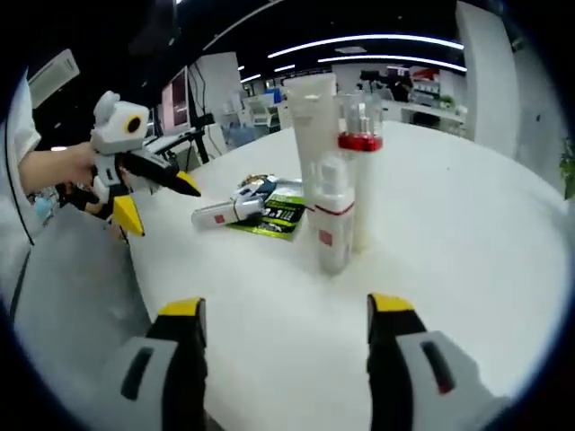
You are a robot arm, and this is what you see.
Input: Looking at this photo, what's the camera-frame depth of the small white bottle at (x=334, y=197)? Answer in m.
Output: 0.139
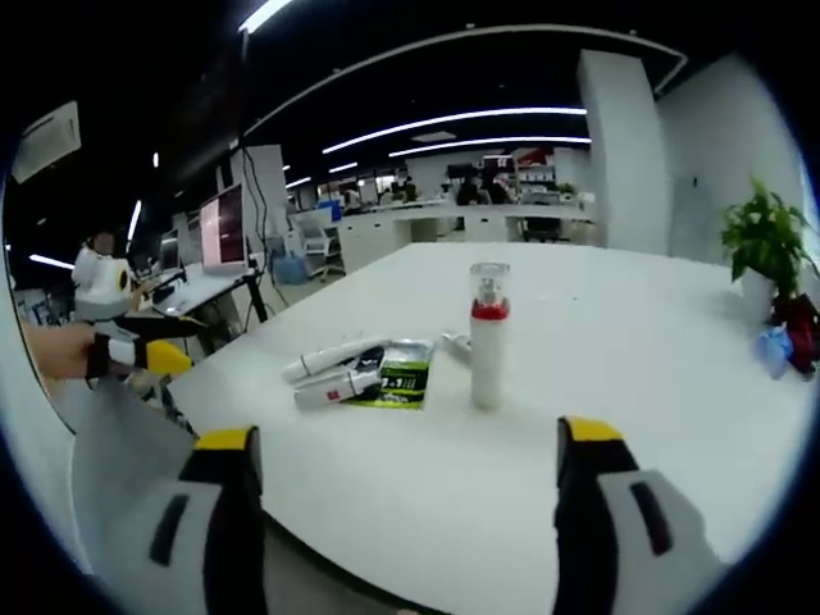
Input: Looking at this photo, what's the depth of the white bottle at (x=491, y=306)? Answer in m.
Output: 0.253
